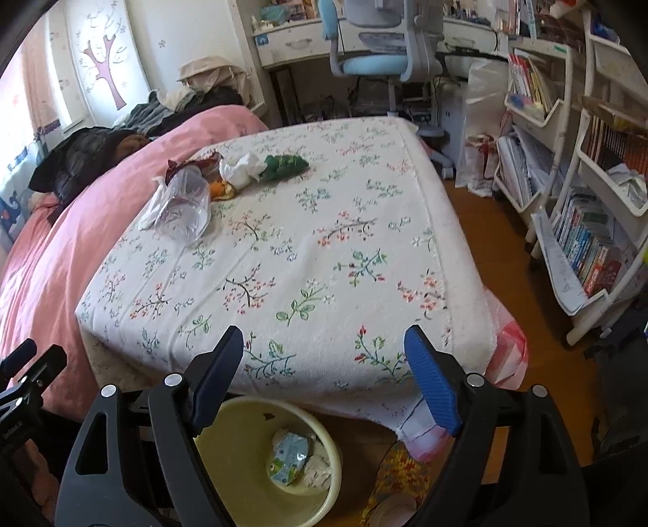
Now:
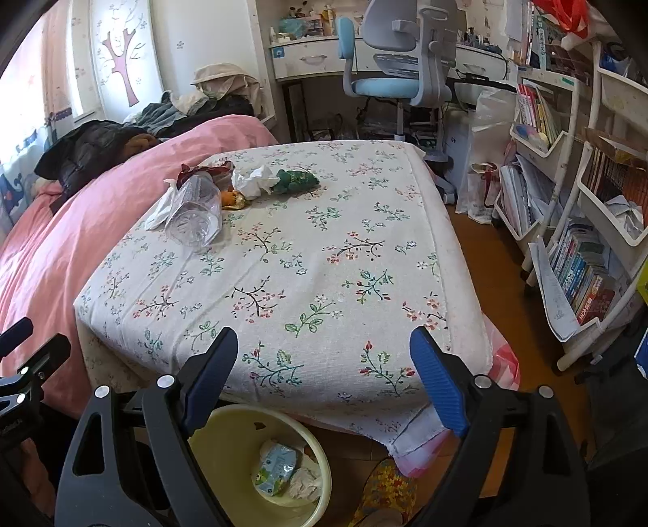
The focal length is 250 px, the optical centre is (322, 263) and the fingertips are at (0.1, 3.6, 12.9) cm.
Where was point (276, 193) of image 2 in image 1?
[265, 179]
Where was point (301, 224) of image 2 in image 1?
[291, 209]
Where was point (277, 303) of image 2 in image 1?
[268, 291]
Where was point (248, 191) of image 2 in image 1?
[237, 180]
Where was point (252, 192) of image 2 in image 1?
[240, 180]
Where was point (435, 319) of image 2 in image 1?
[433, 299]
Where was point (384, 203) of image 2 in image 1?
[375, 180]
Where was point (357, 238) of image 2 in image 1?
[348, 218]
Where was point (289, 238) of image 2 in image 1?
[279, 224]
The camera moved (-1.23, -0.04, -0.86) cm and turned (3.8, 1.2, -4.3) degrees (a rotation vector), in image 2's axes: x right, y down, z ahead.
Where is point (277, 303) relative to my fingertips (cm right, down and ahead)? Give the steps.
Same point in image 1: (268, 291)
Lens distortion: small
With the camera's turn undone = (268, 291) rotated by (-3.8, -1.2, 4.3) degrees = (259, 304)
Shift in x = 259 - 277 = -18 px
Pixels from centre = 259 - 322 = -63 px
Depth = (focal length * move right - pixels from centre * move ahead) / shift = (250 * (-1.23) - (-63) * (-0.86)) / (-18) = (-307.5 - 54.18) / (-18) = -361.68 / (-18) = 20.1 cm
Right of the camera = (x - centre x) * depth / focal length = (277 - 322) * 20.1 / 250 = -3.6 cm
Down from the camera = (y - centre y) * depth / focal length = (303 - 263) * 20.1 / 250 = 3.2 cm
Offset = (right, down, depth) - fingertips = (-3.6, 3.2, 20.1) - (0.1, 3.6, 12.9) = (-3.7, -0.4, 7.2) cm
Is that point where the fingertips would close? no
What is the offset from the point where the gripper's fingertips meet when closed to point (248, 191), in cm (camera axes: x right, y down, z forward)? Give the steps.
Same point in image 1: (237, 180)
Lens distortion: small
With the camera's turn undone = (237, 180) rotated by (-3.8, -1.2, 4.3) degrees = (239, 191)
Shift in x = 239 - 248 = -9 px, too small to triangulate
Estimated depth ≈ 32.0 cm
Right of the camera ≈ -10.0 cm
Down from the camera ≈ -9.8 cm
Offset = (right, down, depth) - fingertips = (-10.0, -9.8, 32.0) - (0.1, 3.6, 12.9) = (-10.1, -13.4, 19.1) cm
Is that point where the fingertips would close? no
